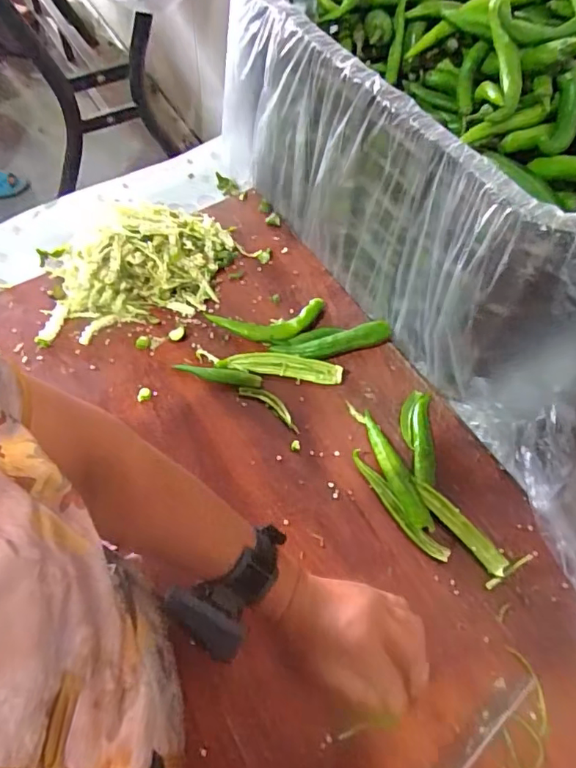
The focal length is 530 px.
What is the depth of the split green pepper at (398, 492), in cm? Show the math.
Endpoints: (346, 403), (450, 555)
Real size: about 18.3 cm
Apparent size = sqrt((450 - 346)^2 + (555 - 403)^2) = 184 px
Distance = focal length * real size / apparent size = 530 * 18.3 / 184 = 52.7 cm
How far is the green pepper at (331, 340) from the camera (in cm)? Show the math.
Endpoints: (271, 351), (387, 323)
Real size: about 13.5 cm
Apparent size = sqrt((387 - 271)^2 + (351 - 323)^2) = 119 px
Distance = focal length * real size / apparent size = 530 * 13.5 / 119 = 60.1 cm
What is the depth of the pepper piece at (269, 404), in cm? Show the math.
Endpoints: (238, 389), (299, 431)
Real size: about 7.9 cm
Apparent size = sqrt((299 - 238)^2 + (431 - 389)^2) = 74 px
Distance = focal length * real size / apparent size = 530 * 7.9 / 74 = 56.6 cm
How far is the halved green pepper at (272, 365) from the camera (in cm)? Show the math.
Endpoints: (202, 351), (343, 376)
Real size: about 16.0 cm
Apparent size = sqrt((343 - 202)^2 + (376 - 351)^2) = 143 px
Distance = focal length * real size / apparent size = 530 * 16.0 / 143 = 59.3 cm
